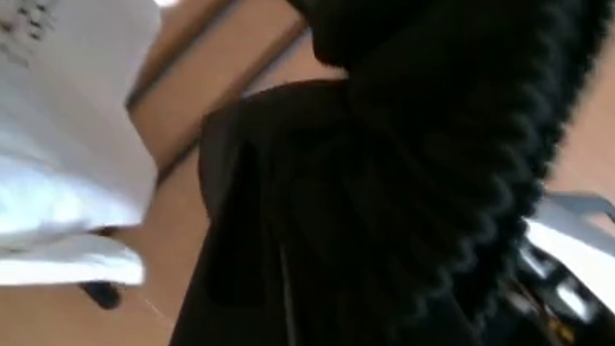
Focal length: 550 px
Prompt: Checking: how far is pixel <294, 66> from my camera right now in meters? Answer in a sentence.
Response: The depth is 1.203 metres.

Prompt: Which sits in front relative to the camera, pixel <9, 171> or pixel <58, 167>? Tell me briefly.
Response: Pixel <9, 171>, I think.

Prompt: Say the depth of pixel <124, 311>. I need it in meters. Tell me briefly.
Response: 1.158 metres.

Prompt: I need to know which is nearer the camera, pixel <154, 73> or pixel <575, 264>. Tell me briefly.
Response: Pixel <575, 264>.

